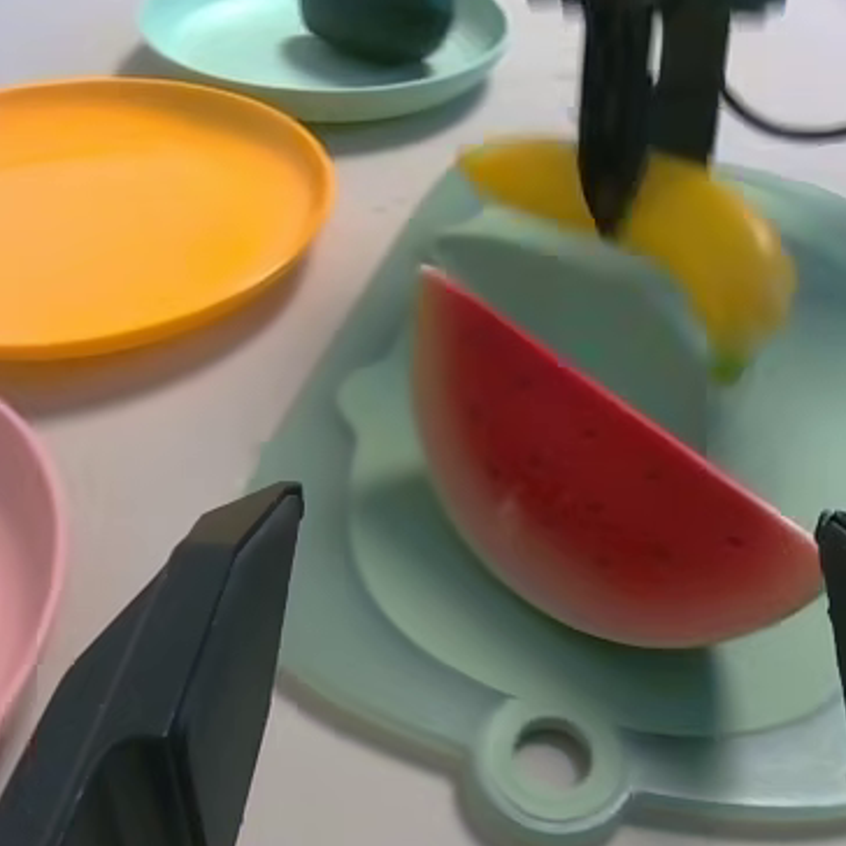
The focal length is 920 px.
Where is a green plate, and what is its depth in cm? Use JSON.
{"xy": [214, 19], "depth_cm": 52.3}
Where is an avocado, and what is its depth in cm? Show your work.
Pixel: (380, 1)
Edge pixels: (300, 6), (454, 6)
Size in the image = 454 − 300 = 154 px
Real size ≈ 8.5 cm
Depth = focal length × real size ÷ size in the image = 920 × 8.5 ÷ 154 = 50.8 cm
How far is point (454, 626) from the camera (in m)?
0.258
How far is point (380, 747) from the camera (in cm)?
23.5
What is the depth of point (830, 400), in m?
0.333
